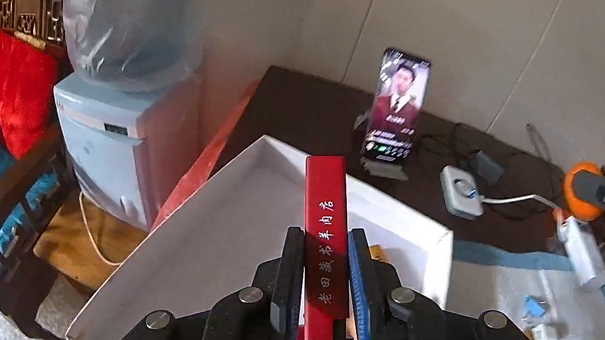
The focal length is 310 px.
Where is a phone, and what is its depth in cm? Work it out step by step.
Location: (400, 94)
Edges: (383, 161), (408, 53)
Size in pixels = sqrt((408 - 383)^2 + (161 - 53)^2) = 111 px
Actual size ≈ 16.0 cm
Distance = focal length * actual size / size in pixels = 310 * 16.0 / 111 = 44.7 cm
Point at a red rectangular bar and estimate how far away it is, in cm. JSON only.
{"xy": [326, 172], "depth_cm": 13.0}
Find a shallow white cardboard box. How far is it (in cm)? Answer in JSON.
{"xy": [205, 253], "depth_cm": 26.7}
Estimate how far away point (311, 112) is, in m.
0.507
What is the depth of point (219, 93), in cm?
70.3
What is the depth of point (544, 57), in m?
0.554
